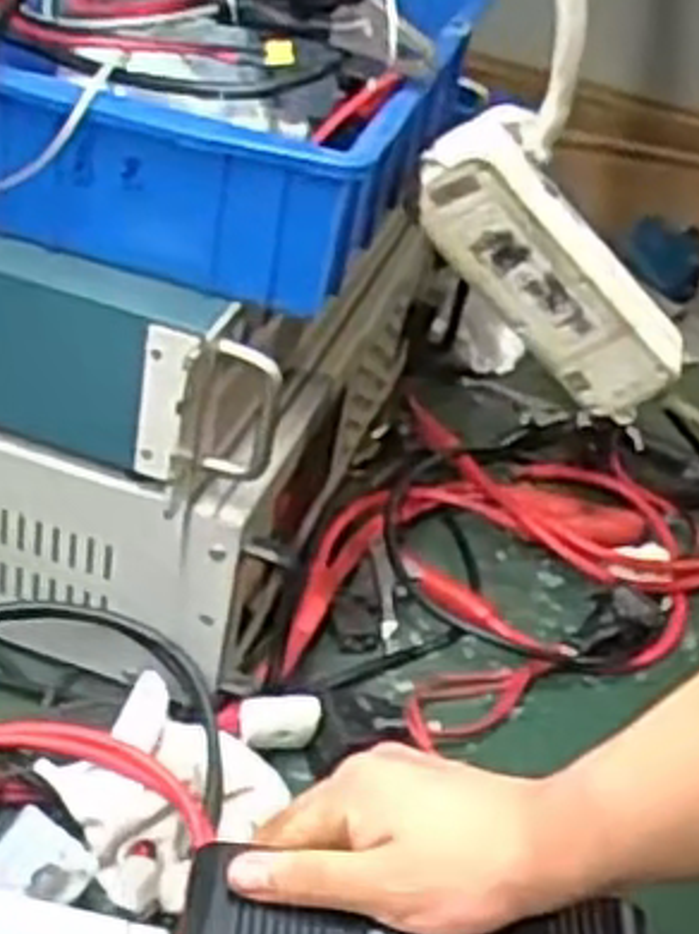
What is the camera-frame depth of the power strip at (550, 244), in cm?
73.8
